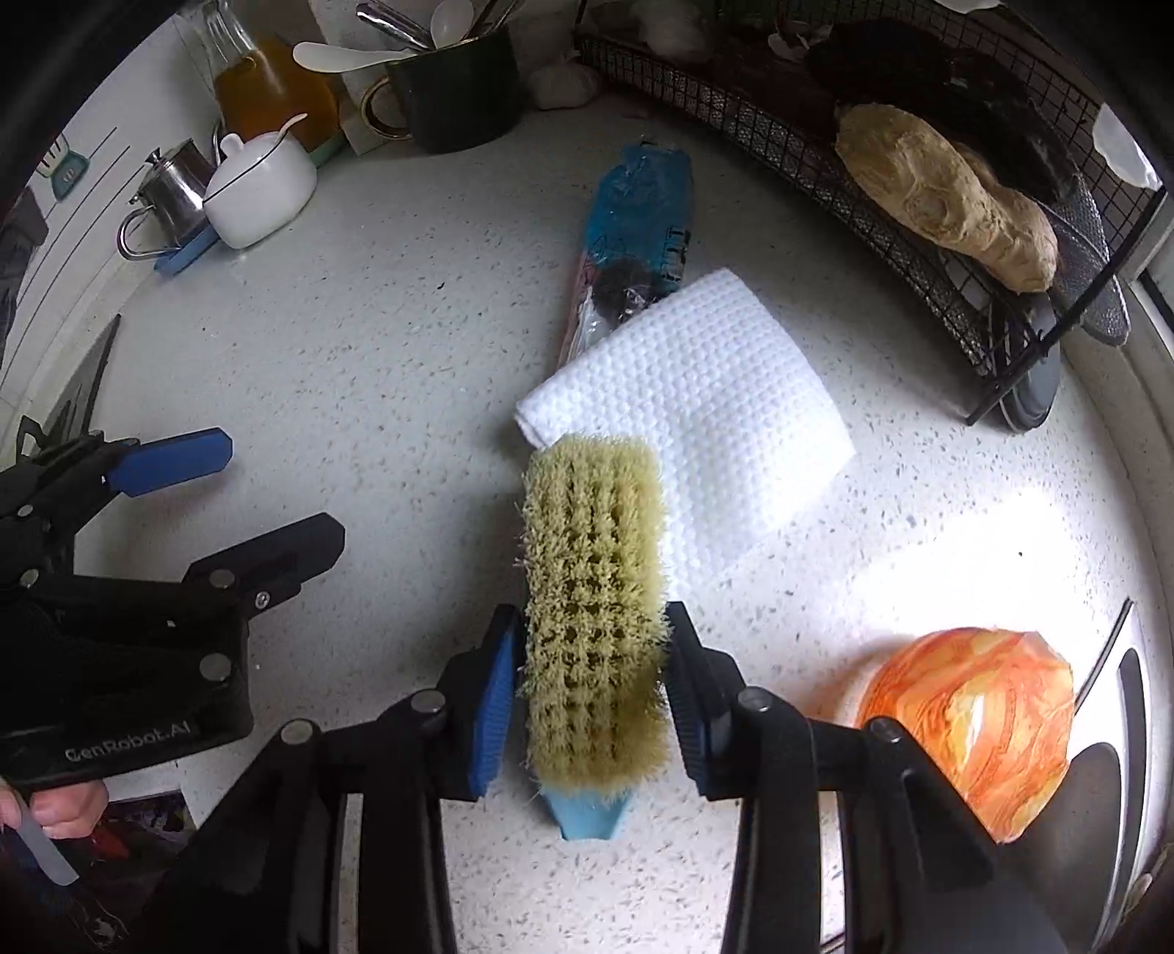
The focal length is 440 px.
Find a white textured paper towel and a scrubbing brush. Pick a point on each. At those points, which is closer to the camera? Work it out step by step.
White textured paper towel: at (703, 376), depth ≈ 12.8 cm
Scrubbing brush: at (593, 511), depth ≈ 9.9 cm
Comparison: 9.9 < 12.8
Answer: scrubbing brush
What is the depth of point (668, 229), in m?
0.16
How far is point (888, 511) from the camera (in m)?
0.13
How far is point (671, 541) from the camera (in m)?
0.12
